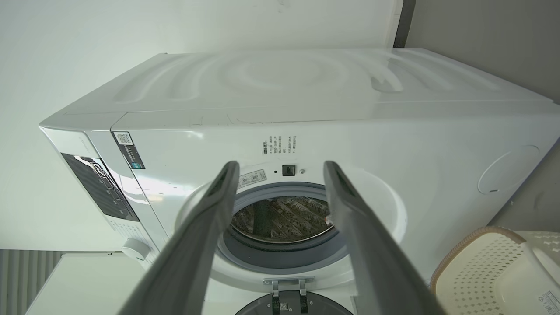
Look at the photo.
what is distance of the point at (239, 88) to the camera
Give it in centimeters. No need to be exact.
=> 41cm.
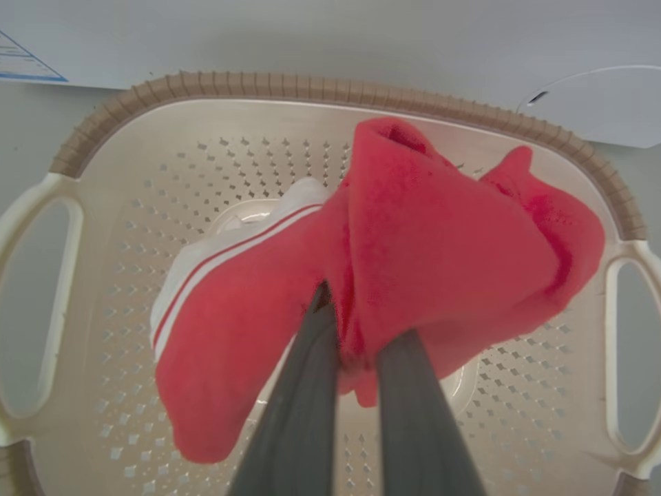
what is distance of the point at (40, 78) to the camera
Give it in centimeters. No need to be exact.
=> 30cm.
